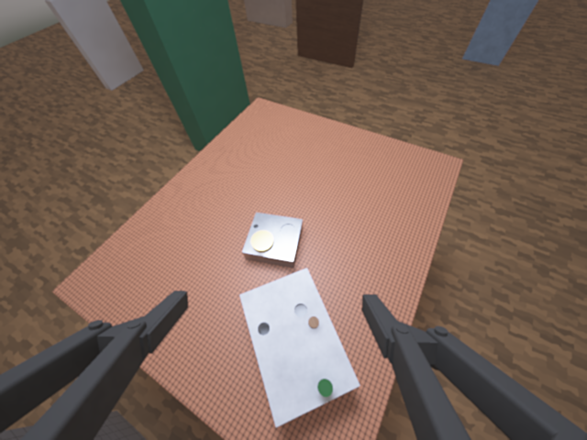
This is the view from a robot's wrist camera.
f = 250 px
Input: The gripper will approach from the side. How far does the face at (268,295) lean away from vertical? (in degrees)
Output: Approx. 90°
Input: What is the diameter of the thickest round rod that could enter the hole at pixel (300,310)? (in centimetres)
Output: Approx. 2 centimetres
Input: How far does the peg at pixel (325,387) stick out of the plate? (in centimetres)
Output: Approx. 2 centimetres
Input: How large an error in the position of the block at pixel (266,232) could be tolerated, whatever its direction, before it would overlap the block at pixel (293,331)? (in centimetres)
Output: Approx. 4 centimetres
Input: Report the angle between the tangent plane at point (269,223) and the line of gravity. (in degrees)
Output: Approx. 90°
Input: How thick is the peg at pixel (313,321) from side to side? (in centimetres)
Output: Approx. 2 centimetres
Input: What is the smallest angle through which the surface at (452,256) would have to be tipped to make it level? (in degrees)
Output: Approx. 0°
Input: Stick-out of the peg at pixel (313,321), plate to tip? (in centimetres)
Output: Approx. 1 centimetre
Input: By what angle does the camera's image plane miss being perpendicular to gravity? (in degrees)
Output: Approx. 32°
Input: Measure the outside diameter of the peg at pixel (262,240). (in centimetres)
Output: Approx. 5 centimetres
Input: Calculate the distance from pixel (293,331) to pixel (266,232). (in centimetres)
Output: Approx. 22 centimetres
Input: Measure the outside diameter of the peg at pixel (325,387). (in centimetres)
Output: Approx. 2 centimetres
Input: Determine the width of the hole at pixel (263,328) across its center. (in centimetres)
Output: Approx. 2 centimetres
